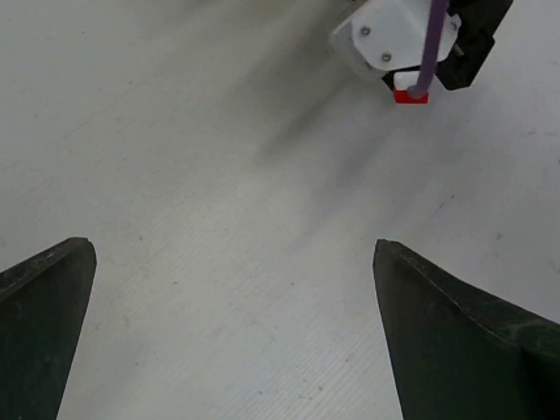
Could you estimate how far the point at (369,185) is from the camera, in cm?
roughly 41 centimetres
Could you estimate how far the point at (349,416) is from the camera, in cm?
roughly 35 centimetres
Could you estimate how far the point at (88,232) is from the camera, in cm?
roughly 34 centimetres
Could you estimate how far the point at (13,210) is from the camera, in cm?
roughly 33 centimetres
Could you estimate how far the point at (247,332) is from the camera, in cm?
roughly 35 centimetres
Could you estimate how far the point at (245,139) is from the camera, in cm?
roughly 39 centimetres
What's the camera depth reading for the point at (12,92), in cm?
roughly 36 centimetres
